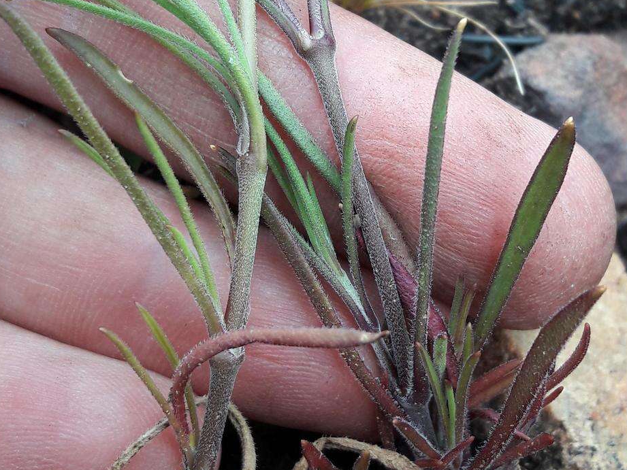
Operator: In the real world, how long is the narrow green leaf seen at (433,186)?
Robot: I'd say 35 mm.
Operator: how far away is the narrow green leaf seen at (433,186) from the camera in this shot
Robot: About 148 mm from the camera.
